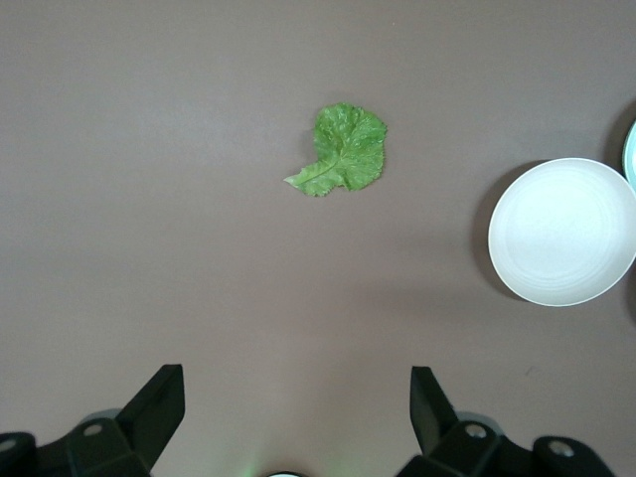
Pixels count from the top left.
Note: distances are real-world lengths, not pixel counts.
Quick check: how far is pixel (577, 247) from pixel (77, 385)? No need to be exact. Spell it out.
eighty-six centimetres
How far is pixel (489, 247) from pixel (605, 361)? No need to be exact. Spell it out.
twenty-nine centimetres
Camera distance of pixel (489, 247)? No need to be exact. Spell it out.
fifty-eight centimetres
